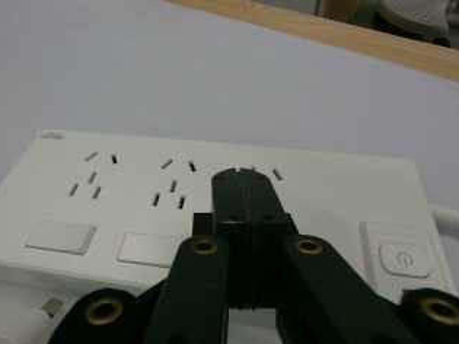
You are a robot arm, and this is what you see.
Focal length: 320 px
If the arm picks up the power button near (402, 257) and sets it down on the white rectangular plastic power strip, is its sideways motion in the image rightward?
no
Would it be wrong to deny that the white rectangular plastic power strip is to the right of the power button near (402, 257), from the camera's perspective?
no
